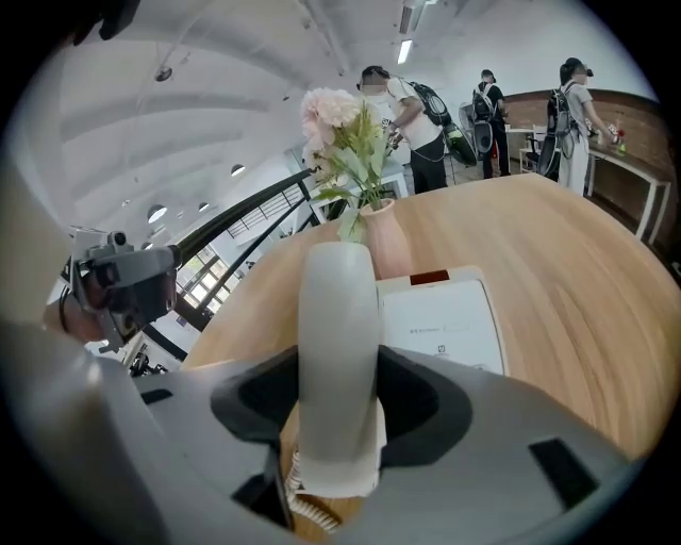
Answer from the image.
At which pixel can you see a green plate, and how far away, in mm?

The camera can't see the green plate from here.

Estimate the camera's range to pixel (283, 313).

330 mm from the camera.

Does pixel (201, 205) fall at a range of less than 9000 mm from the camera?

Yes

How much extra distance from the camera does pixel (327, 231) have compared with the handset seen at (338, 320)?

Around 492 mm, I think.

